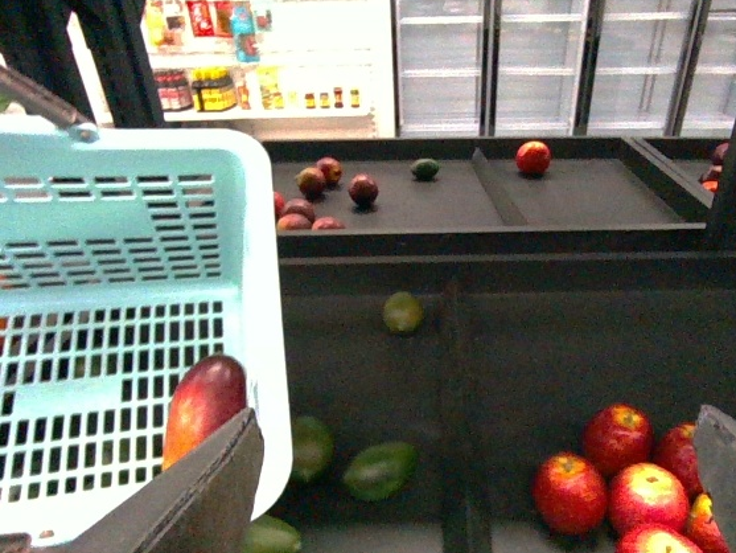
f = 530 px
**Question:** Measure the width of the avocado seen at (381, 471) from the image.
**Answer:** 5.8 centimetres, roughly.

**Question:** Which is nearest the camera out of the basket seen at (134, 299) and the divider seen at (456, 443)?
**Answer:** That's the basket.

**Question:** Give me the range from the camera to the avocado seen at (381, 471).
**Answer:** 57.2 centimetres.

